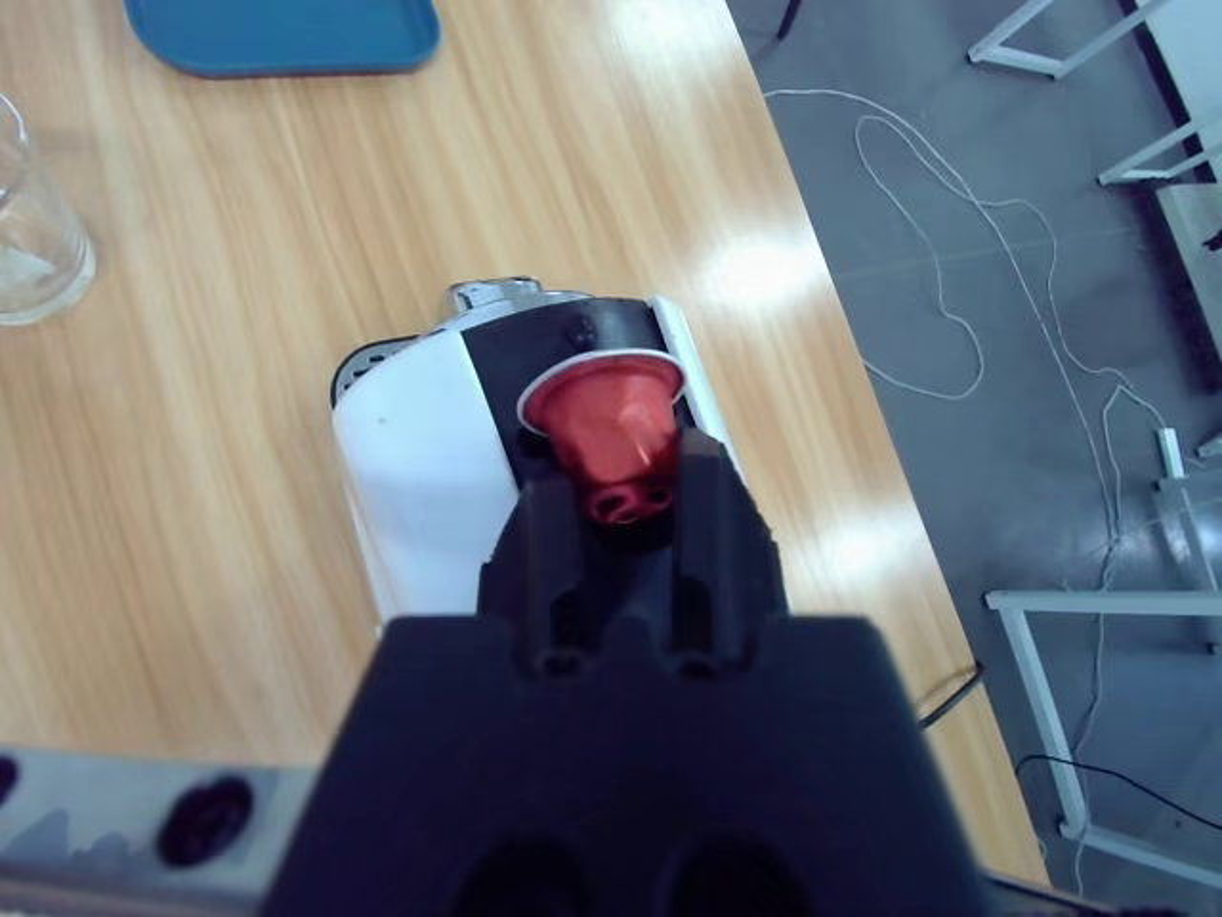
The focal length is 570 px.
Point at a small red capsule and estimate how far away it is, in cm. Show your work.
Pixel: (600, 425)
Opposite edges: (600, 352), (600, 522)
Size in pixels = 522 - 352 = 170 px
Physical size ≈ 3.2 cm
Depth = focal length * physical size / size in pixels = 570 * 3.2 / 170 = 10.7 cm
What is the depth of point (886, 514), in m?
0.466
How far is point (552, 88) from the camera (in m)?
0.401
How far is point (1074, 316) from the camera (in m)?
2.169
